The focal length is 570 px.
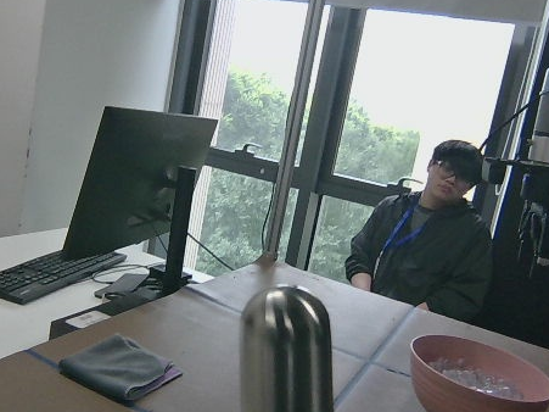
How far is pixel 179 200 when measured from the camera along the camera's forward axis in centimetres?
128.8

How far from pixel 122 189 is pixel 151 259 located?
51.2 centimetres

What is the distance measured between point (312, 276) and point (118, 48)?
1690 mm

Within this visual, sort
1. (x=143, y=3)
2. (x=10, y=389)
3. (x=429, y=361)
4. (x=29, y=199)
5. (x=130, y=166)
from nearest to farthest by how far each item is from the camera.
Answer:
(x=10, y=389) → (x=429, y=361) → (x=130, y=166) → (x=29, y=199) → (x=143, y=3)

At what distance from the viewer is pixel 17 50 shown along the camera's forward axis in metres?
2.218

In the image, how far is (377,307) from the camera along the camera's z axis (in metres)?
1.308

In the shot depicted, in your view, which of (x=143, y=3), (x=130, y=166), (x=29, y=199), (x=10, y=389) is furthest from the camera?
(x=143, y=3)

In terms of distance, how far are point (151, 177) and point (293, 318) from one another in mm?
1159

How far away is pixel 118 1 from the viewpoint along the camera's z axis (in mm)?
2540

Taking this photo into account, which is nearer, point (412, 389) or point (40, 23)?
point (412, 389)

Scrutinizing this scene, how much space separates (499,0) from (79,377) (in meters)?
2.208

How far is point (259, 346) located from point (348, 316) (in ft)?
3.599

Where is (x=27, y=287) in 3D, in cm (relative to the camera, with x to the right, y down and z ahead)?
(-54.8, 18.0, 123.7)

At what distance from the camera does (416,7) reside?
2418 millimetres

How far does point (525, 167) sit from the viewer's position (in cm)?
87.9

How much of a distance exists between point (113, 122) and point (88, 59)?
1558 millimetres

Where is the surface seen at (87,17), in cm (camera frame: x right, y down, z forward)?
(-80.0, -80.3, 238.1)

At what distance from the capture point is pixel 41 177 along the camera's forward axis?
2370 mm

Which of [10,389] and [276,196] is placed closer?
[10,389]

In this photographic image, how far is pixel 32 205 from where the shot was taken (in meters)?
2.359

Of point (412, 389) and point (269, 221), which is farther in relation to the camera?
point (269, 221)

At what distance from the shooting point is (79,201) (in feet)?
3.485

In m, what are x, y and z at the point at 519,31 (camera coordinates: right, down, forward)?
(1.052, -0.753, 2.474)
